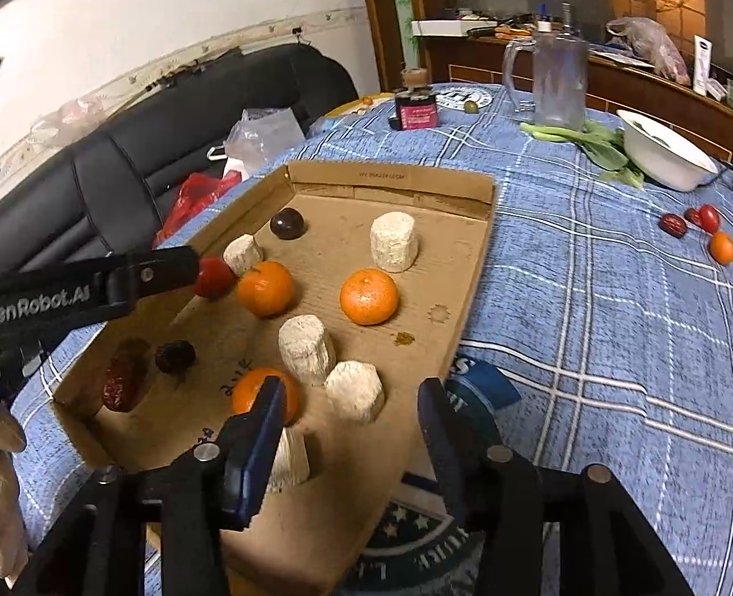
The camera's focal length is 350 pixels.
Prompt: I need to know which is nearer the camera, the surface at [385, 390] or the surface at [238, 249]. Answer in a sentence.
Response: Comparing the surface at [385, 390] with the surface at [238, 249], the nearer to the camera is the surface at [385, 390].

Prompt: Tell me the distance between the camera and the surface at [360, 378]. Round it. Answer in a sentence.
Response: The surface at [360, 378] has a depth from the camera of 17 centimetres.

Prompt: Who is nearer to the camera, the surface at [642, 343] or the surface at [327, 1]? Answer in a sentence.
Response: In the comparison between the surface at [642, 343] and the surface at [327, 1], the closer to the camera is the surface at [642, 343].

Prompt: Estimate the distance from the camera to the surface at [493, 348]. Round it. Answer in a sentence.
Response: The camera is separated from the surface at [493, 348] by 19 centimetres.

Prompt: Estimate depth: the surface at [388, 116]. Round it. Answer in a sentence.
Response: Seen from the camera, the surface at [388, 116] lies at a depth of 46 centimetres.

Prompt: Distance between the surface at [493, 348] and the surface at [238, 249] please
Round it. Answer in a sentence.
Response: Measured in 3D, the distance from the surface at [493, 348] to the surface at [238, 249] is 19 centimetres.

